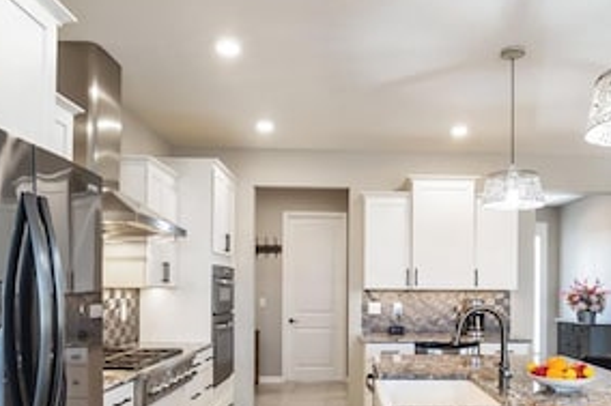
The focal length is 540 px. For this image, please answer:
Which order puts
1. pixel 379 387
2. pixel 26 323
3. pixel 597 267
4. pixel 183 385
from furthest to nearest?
pixel 597 267
pixel 183 385
pixel 379 387
pixel 26 323

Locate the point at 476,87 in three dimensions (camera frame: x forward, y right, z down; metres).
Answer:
(3.80, 1.22, -0.79)

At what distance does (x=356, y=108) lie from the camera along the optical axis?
4332 millimetres

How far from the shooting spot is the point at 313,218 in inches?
298

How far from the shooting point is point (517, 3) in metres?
2.74

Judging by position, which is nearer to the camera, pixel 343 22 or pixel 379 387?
pixel 379 387

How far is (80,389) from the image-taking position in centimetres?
181

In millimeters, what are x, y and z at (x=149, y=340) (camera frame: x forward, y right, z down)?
(4419, -1218, 1135)

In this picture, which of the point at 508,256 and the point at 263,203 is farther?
the point at 263,203

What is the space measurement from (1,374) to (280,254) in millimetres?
6149

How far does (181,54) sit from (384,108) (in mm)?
1536

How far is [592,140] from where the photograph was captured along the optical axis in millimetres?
2220

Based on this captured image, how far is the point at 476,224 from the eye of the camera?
16.3 ft

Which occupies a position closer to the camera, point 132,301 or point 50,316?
point 50,316

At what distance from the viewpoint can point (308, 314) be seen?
7.44 meters

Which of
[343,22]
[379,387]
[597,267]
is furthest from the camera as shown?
[597,267]

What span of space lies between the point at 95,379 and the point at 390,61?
98.3 inches

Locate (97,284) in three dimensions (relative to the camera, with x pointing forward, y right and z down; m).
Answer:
(2.02, -0.72, 0.31)

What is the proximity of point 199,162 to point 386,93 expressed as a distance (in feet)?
5.53

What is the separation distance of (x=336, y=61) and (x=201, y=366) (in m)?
2.40

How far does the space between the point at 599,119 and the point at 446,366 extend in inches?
56.1

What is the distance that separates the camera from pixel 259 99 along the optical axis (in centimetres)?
425

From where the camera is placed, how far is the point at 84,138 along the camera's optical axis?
10.3ft
